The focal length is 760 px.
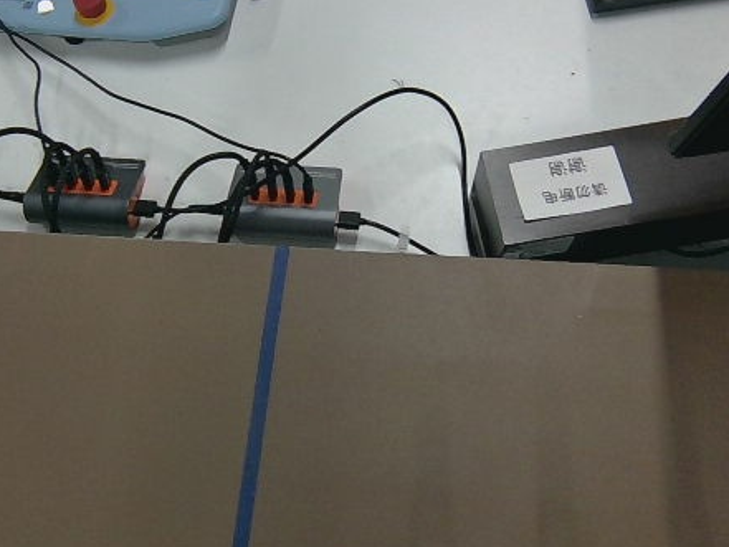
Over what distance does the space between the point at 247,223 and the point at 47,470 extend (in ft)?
0.797

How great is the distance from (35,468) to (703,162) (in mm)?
519

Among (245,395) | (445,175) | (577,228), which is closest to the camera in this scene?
(245,395)

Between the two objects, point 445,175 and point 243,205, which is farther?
point 445,175

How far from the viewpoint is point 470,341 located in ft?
1.655

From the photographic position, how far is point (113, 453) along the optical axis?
0.482 m

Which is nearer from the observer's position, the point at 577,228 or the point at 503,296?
the point at 503,296

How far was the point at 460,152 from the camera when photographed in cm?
67.3

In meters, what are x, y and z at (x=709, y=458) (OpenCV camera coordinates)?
(0.207, 0.112, 0.476)

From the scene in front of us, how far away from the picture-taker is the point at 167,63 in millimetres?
716

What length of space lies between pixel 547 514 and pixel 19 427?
340 millimetres

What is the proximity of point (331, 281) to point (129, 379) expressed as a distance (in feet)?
0.492

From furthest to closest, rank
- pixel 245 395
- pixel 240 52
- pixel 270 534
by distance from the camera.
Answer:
pixel 240 52 > pixel 245 395 > pixel 270 534

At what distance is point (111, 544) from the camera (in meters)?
0.462

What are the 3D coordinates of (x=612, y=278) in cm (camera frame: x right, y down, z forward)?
(16.3, 0.3, 51.8)

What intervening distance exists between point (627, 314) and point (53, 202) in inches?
16.66

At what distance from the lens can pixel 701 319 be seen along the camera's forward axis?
50.7cm

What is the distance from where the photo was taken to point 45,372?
501mm

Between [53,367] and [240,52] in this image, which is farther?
[240,52]

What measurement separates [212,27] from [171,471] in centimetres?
42.1

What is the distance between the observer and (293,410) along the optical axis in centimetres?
49.0

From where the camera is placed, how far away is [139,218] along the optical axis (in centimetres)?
64.7

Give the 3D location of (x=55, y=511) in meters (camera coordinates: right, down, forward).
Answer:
(-0.195, 0.150, 0.469)
